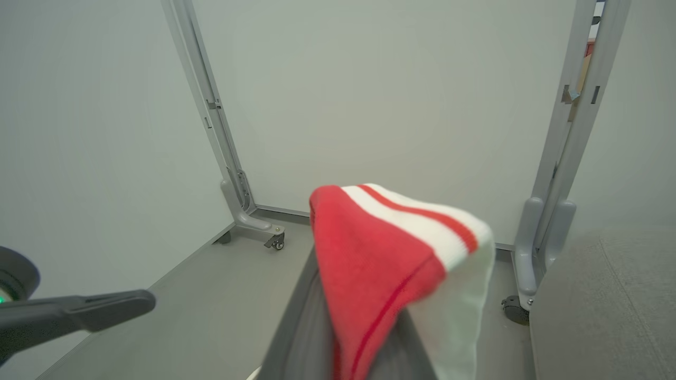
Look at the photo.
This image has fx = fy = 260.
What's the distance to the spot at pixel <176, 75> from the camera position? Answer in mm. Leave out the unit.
722
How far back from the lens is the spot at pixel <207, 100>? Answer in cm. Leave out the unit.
86.3
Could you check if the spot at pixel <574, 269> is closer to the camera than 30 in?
yes
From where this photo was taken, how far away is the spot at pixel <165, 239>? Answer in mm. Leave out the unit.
755
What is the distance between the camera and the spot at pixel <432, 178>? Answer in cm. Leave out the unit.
72.1
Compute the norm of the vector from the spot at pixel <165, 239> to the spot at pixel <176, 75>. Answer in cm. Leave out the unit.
47.5
